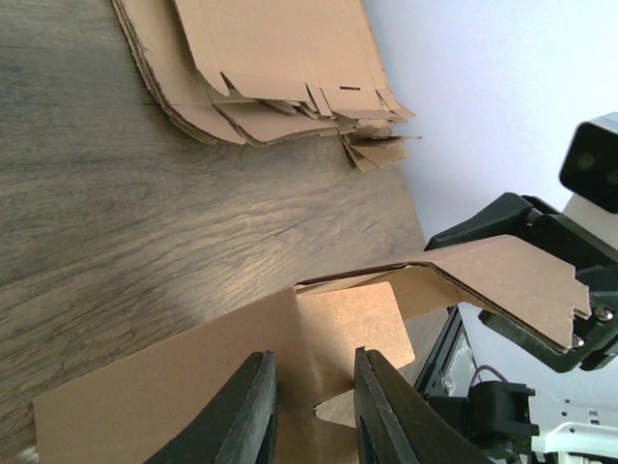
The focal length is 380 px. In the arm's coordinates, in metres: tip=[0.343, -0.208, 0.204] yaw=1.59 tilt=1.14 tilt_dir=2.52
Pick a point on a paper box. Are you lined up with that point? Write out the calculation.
Paper box: at (119, 413)
Going straight down, the gripper lands at: (315, 373)
Gap right in the picture ≈ -0.002 m
Gap up in the picture ≈ -0.012 m
Picture right, in the arm's axes = (cos(yaw), sin(yaw)) = (cos(1.59), sin(1.59)) = (-0.019, 1.000)
Picture up, in the arm's axes = (-sin(yaw), cos(yaw)) = (-1.000, -0.019)
Move = gap right × picture right + gap up × picture up = -0.002 × (-0.019, 1.000) + (-0.012) × (-1.000, -0.019) = (0.012, -0.002) m
Target = tip + move = (0.343, -0.208) + (0.012, -0.002) = (0.355, -0.210) m
Length of the move = √(0.012² + (-0.002)²) = 0.012 m
Lined up (within 0.02 m)? 0.012 < 0.02, so yes
